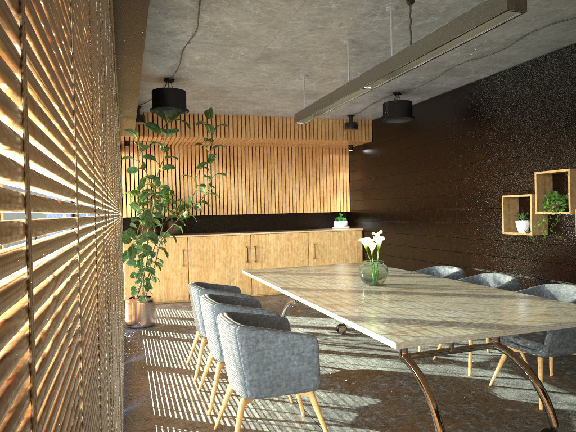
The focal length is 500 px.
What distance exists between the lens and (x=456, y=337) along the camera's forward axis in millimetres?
2959

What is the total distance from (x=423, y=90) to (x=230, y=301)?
4794 mm

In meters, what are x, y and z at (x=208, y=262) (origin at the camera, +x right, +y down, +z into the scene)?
(-1.53, 0.91, 9.67)

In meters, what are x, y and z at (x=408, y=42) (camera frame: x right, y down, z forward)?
(1.31, -1.89, 5.43)

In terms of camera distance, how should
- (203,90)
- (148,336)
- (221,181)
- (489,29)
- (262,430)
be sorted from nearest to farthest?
(489,29) < (262,430) < (148,336) < (203,90) < (221,181)

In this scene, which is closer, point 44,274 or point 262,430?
point 44,274

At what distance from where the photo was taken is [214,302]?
14.0ft

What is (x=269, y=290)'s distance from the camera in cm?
1005

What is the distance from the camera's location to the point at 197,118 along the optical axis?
906 centimetres

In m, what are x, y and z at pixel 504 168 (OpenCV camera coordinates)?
(2.89, -0.64, 6.67)

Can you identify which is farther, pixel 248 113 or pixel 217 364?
pixel 248 113

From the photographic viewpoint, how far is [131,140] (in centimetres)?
920

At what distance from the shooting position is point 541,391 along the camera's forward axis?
139 inches

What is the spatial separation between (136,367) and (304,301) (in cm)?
239

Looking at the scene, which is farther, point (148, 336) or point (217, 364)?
point (148, 336)

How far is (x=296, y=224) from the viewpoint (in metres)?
11.1

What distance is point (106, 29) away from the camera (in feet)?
7.14

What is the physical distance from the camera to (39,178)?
1.13 feet

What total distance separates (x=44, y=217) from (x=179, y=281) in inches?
368

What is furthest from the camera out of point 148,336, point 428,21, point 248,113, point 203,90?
point 248,113

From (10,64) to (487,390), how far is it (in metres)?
5.03

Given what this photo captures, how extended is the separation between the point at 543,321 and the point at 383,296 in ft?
4.51

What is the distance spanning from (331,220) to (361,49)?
6.05 metres
